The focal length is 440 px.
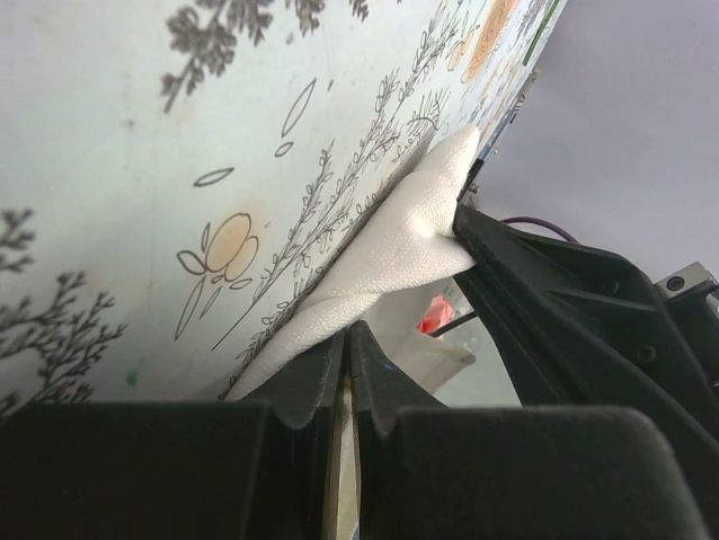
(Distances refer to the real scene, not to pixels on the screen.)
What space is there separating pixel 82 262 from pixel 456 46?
0.125 meters

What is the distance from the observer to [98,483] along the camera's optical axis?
0.098 ft

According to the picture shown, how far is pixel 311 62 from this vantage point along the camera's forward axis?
0.198 feet

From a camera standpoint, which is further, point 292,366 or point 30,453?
point 292,366

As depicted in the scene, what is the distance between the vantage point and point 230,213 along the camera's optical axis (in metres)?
0.061

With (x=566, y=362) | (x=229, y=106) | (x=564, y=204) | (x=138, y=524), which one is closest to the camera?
(x=138, y=524)

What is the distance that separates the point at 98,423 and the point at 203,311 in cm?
3.7

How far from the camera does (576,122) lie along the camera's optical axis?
0.614 meters

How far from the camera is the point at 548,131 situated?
646mm

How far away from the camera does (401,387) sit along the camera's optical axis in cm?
8.6

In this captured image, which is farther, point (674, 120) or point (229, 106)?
point (674, 120)

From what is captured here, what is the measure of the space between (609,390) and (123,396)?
0.411 feet

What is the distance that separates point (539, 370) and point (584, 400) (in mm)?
15

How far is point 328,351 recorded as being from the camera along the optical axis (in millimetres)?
107

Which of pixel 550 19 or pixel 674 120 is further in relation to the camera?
pixel 674 120

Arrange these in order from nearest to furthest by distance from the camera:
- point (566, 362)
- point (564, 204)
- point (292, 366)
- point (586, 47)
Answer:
point (292, 366) → point (566, 362) → point (586, 47) → point (564, 204)

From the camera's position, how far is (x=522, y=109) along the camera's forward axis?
0.643 meters

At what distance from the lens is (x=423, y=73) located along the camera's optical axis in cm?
11.3

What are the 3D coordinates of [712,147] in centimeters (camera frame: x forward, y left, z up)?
(54.3, -43.1, 15.0)

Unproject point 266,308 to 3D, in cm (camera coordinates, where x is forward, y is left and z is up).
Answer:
(9.7, 2.0, -0.8)

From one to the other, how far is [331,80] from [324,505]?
0.215ft

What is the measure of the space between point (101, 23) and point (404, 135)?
0.105 m

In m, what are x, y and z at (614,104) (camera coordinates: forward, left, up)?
(0.568, -0.327, 0.212)
